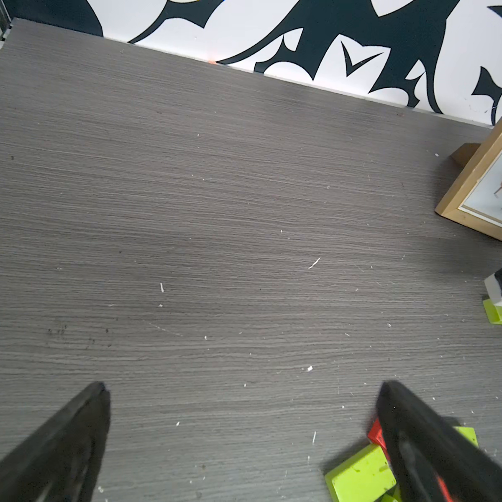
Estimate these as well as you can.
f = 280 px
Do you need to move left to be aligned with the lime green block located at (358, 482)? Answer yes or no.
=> no
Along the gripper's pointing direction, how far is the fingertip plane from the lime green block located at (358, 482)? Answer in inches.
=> 2.7 inches
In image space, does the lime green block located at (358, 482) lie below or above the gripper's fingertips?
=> below
